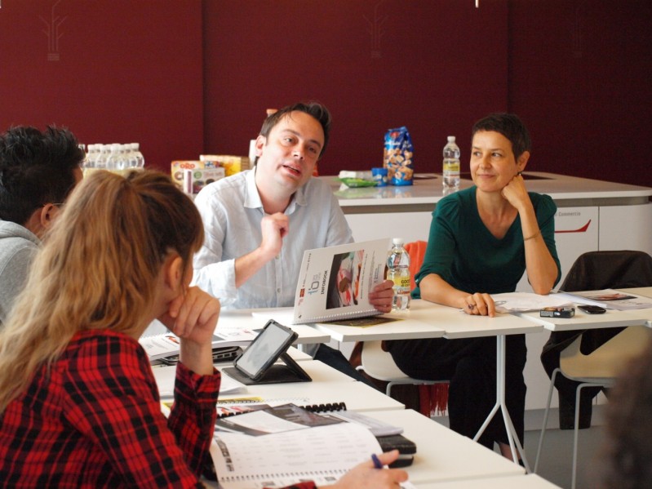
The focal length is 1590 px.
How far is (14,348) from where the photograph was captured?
2.24 metres

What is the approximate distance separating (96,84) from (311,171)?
17.9 feet

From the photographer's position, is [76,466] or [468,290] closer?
[76,466]

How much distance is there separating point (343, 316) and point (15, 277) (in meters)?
1.71

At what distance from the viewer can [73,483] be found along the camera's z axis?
2204 millimetres

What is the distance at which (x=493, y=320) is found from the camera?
4.80 m

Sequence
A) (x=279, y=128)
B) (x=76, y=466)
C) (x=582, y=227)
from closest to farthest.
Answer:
(x=76, y=466)
(x=279, y=128)
(x=582, y=227)

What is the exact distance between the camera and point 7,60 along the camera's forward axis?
1051 cm

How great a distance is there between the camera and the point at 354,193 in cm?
782

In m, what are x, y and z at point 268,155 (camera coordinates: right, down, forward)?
(-0.20, -0.31, 5.55)

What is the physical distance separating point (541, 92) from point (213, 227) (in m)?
7.31

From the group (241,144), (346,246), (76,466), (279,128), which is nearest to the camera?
(76,466)

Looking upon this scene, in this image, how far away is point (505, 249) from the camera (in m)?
5.77

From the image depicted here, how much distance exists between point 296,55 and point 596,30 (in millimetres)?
2579

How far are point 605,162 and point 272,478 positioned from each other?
410 inches

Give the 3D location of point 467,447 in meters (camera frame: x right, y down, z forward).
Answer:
(0.26, 0.37, 2.91)

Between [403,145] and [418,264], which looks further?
[403,145]

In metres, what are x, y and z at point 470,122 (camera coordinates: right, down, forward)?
(1.09, -0.92, 12.02)

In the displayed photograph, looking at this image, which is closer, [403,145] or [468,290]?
[468,290]

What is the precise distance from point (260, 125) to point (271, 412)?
8.40 meters

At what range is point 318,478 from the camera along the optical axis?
253cm

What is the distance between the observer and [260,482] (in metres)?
2.51

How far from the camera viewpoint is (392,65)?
1173 cm
